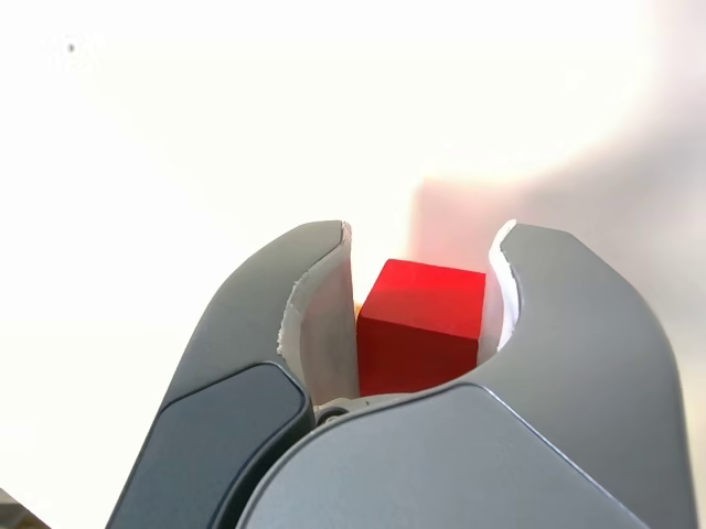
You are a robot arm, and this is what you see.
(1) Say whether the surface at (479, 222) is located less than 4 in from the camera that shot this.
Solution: No
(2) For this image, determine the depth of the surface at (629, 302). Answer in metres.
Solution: 0.074 m
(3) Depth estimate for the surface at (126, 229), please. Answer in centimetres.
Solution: 25.4 cm
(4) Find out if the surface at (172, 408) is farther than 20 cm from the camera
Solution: No
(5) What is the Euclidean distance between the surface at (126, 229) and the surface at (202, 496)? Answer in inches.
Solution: 9.2 in
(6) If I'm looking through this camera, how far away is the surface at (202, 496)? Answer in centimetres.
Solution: 5.7 cm
